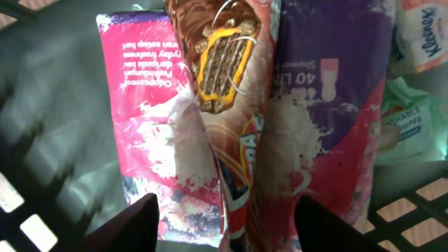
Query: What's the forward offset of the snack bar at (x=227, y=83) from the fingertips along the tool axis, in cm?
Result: About 0.7 centimetres.
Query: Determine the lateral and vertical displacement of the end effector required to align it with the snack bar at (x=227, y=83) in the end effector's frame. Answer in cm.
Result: Right by 0.1 centimetres, up by 5.1 centimetres.
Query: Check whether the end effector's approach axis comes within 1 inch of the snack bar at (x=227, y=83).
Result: No.
